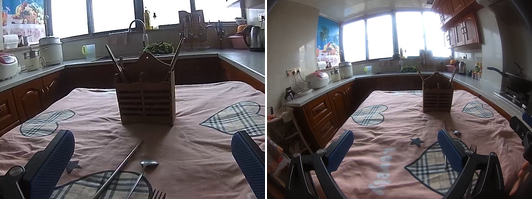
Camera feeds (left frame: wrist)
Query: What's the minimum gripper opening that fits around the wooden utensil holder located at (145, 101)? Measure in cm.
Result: 15.1 centimetres.
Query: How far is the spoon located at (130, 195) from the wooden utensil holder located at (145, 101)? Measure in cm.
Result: 25.8 centimetres.
